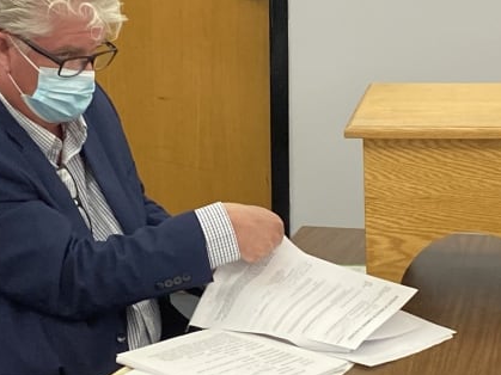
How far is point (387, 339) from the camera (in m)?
1.46
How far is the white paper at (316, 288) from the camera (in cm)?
155.3
